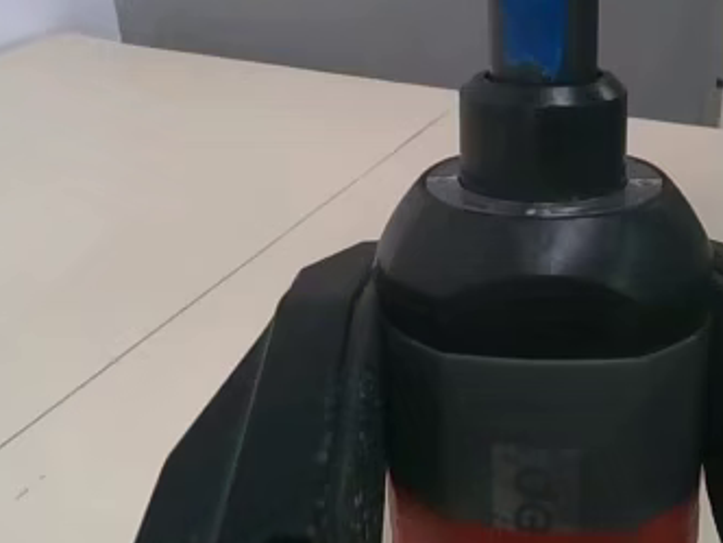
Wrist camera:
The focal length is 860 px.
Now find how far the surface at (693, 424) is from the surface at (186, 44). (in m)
0.76m.

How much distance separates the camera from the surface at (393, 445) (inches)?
3in.

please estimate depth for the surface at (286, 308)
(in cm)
8cm.

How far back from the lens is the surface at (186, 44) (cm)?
78cm.

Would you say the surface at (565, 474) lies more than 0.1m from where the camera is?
No.

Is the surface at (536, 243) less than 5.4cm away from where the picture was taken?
No.

